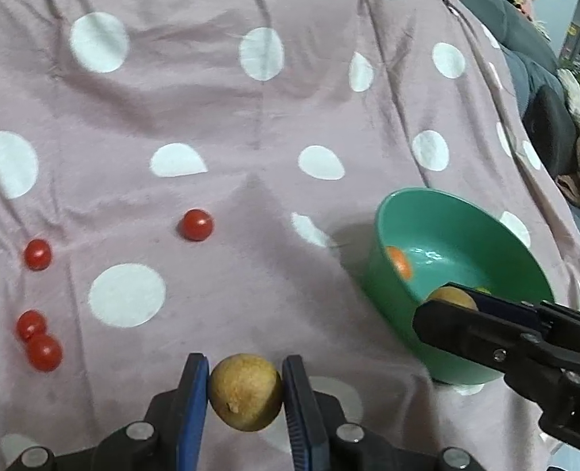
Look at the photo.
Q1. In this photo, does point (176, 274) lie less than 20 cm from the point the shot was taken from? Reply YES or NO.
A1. NO

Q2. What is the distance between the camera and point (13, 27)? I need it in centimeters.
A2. 23.1 cm

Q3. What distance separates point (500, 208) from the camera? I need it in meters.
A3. 0.519 m

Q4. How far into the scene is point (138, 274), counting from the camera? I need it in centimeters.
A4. 29.5 cm

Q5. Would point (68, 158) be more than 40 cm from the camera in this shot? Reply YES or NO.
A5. NO

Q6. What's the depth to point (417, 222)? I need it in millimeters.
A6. 368 mm

